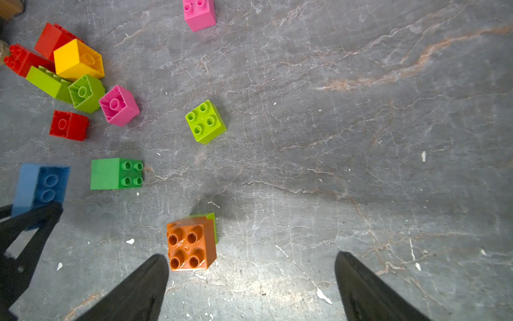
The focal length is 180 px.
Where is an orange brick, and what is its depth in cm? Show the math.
Position in the image: (191, 247)
Endpoints: (168, 244), (216, 241)
Apparent span = √((216 - 168)² + (244 - 241)²) = 48 px
Real span ≈ 3.7 cm
Depth = focal length · real span / apparent span = 180 · 3.7 / 48 = 13.9 cm
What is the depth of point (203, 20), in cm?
21.2
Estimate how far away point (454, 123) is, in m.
0.16
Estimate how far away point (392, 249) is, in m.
0.16
